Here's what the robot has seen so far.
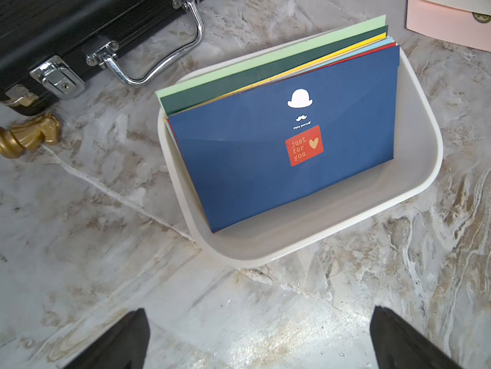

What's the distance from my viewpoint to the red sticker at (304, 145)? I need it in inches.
8.7

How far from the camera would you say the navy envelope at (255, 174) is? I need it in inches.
8.6

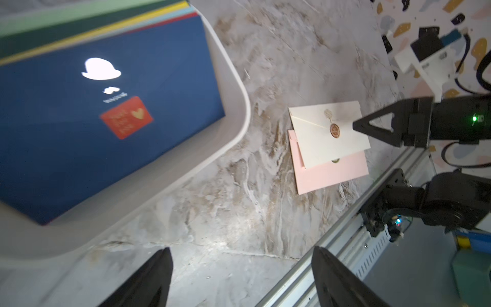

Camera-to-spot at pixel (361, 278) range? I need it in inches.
14.1

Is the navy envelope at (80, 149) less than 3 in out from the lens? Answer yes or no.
no

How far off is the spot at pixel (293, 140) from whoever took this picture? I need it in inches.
12.5

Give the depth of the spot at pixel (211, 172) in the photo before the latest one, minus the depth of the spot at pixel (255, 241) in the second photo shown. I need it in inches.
-2.3

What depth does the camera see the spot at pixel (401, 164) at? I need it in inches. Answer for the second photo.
18.9

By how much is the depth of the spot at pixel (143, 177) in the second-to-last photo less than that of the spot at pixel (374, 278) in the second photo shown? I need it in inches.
4.9

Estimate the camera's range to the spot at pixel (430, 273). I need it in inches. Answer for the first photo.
10.0

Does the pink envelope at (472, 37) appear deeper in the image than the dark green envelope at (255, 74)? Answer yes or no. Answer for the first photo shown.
yes

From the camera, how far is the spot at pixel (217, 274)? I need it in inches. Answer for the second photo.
9.3

